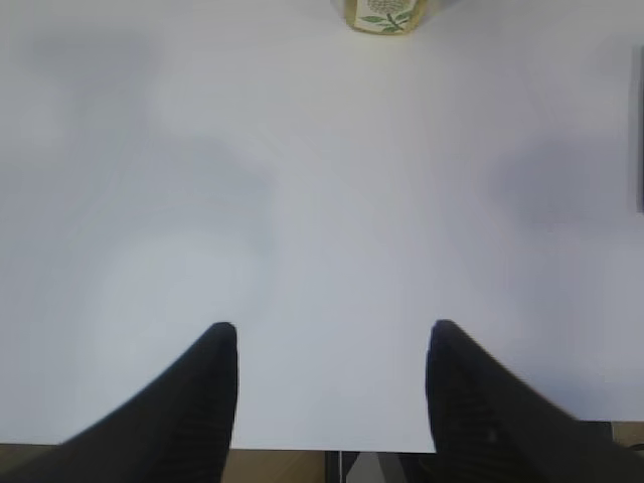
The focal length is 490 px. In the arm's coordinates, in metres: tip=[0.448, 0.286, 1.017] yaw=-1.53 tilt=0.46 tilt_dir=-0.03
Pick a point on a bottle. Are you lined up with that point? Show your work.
Bottle: pixel (385, 17)
Spot straight below the gripper: (315, 298)
Offset right in the image ≈ 0.049 m
Offset up in the image ≈ 0.201 m
Image right, in the arm's axes = (cos(yaw), sin(yaw)) = (cos(-1.53), sin(-1.53)) = (0.041, -0.999)
Image up, in the arm's axes = (-sin(yaw), cos(yaw)) = (0.999, 0.041)
Move = offset right × image right + offset up × image up = 0.049 × (0.041, -0.999) + 0.201 × (0.999, 0.041) = (0.203, -0.041) m
New position = tip + move = (0.448, 0.286) + (0.203, -0.041) = (0.651, 0.245) m
Distance to move = √(0.203² + (-0.041)²) = 0.207 m
Lined up (within 0.02 m)? 0.207 ≥ 0.02, so no
